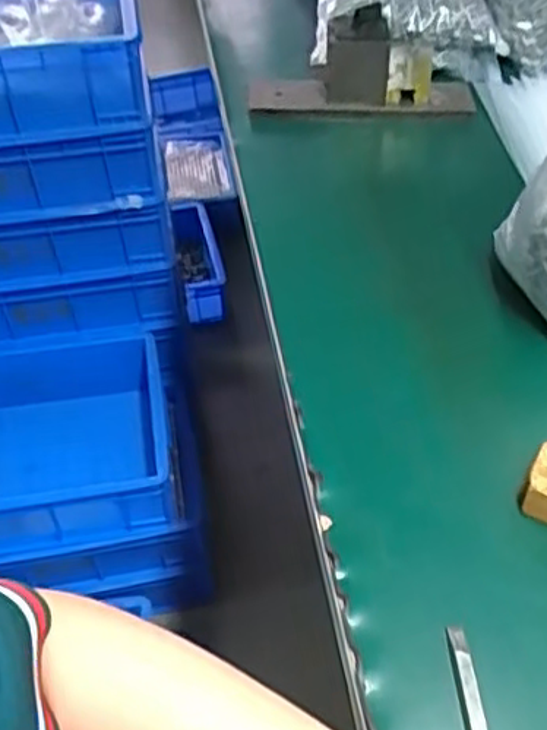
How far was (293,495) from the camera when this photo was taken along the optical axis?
153.2 centimetres

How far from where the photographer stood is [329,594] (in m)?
0.42

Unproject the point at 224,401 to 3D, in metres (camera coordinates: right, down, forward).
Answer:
(-0.095, 0.078, 1.657)

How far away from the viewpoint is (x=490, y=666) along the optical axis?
0.39m

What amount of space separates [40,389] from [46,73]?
0.46 meters

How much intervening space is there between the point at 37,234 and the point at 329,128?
1.679ft

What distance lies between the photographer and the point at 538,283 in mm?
552

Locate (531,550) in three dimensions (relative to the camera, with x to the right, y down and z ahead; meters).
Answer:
(0.143, 0.103, 0.439)

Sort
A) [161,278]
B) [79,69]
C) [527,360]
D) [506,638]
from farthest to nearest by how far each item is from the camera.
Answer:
[161,278]
[79,69]
[527,360]
[506,638]

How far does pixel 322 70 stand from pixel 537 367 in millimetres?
391

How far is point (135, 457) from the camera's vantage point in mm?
1306

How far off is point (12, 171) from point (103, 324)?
0.823 ft

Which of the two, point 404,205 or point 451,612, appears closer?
point 451,612

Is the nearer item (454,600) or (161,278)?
(454,600)

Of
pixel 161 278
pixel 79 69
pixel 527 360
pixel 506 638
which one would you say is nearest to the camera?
pixel 506 638

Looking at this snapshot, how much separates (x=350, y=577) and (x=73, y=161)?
2.684ft

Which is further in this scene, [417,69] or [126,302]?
[126,302]

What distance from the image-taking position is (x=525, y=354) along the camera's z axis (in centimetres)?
57.7

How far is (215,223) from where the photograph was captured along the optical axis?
6.154 ft

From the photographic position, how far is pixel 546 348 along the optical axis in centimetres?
57.9

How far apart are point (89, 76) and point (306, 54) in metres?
0.29

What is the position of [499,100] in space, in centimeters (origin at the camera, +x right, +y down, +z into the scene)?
(22.7, -26.0, 85.4)

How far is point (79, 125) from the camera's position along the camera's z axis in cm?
106.9
